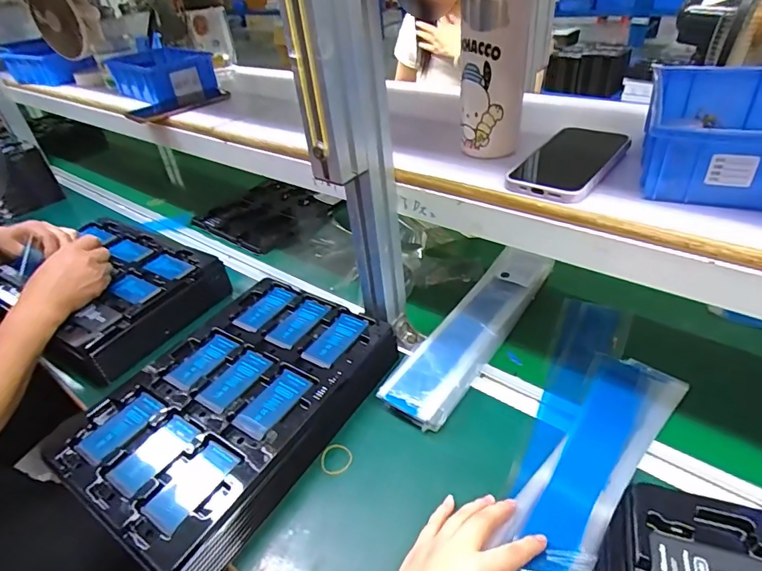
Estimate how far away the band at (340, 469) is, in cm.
49.9
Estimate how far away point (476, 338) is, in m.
0.589
